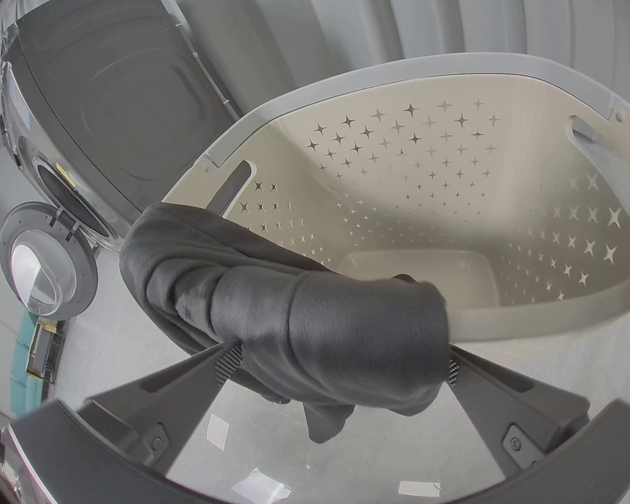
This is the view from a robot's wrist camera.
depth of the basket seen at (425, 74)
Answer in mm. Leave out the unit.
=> 157
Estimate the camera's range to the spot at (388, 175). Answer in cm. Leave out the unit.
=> 28.3
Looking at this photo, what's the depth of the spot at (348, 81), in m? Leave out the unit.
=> 0.192
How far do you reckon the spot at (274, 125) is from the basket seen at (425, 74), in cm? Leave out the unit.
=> 20.2
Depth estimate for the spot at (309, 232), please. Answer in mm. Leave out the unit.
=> 365
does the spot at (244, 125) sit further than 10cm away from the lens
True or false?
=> True.
